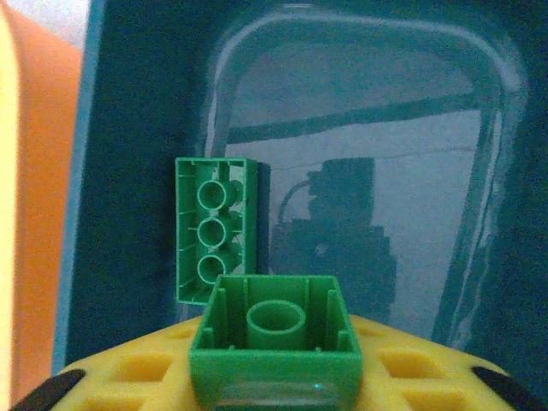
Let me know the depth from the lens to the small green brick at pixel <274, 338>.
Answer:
around 7.1 centimetres
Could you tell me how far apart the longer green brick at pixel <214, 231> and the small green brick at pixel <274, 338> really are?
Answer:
around 8.4 centimetres
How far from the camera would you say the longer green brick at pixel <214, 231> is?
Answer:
around 14.9 centimetres
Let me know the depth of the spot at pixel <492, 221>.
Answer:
around 13.7 centimetres
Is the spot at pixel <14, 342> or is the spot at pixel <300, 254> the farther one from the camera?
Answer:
the spot at pixel <300, 254>
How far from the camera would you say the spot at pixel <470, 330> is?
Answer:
around 14.2 centimetres
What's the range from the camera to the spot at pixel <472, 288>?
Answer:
around 14.1 centimetres
